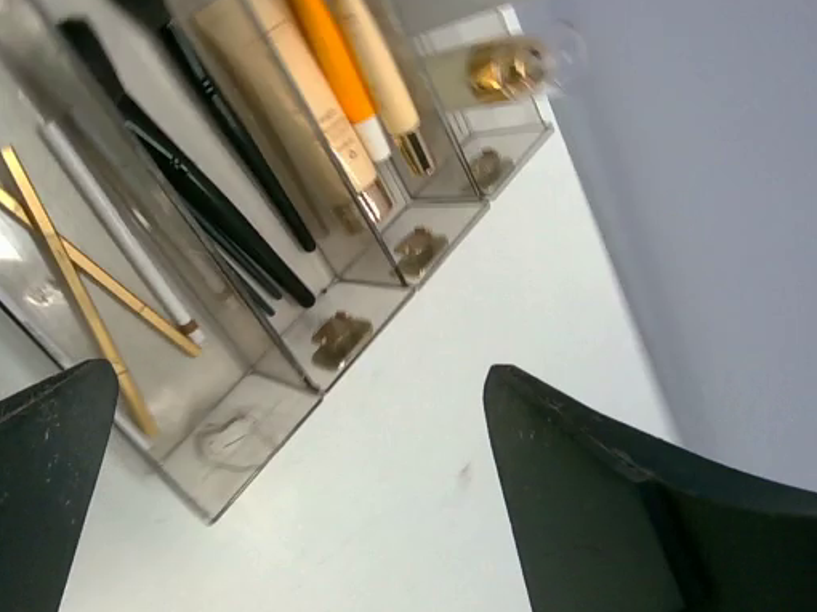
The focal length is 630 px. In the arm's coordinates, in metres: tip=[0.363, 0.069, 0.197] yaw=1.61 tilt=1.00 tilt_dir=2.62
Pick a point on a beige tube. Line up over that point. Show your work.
Beige tube: pixel (225, 21)
Going straight down, the gripper lands at: (59, 311)
Gap right in the image ≈ 0.081 m
Gap up in the image ≈ 0.143 m
Image right, in the arm's axes = (cos(yaw), sin(yaw)) = (cos(1.61), sin(1.61)) = (-0.039, 0.999)
Image up, in the arm's axes = (-sin(yaw), cos(yaw)) = (-0.999, -0.039)
Move = gap right × image right + gap up × image up = 0.081 × (-0.039, 0.999) + 0.143 × (-0.999, -0.039) = (-0.146, 0.075) m
New position = tip + move = (0.363, 0.069) + (-0.146, 0.075) = (0.217, 0.144) m
Length of the move = √((-0.146)² + 0.075²) = 0.164 m
Lined up before the move (within 0.02 m)? 0.164 ≥ 0.02, so no
